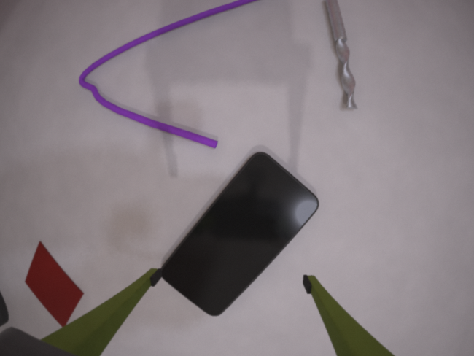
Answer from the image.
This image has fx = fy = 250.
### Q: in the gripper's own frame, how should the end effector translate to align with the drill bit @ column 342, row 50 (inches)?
right 4in, up 7in

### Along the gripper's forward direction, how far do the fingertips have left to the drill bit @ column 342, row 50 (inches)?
roughly 2in

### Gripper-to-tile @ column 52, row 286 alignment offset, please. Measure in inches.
left 9in, down 3in

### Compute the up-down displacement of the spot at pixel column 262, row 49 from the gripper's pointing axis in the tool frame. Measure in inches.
up 7in

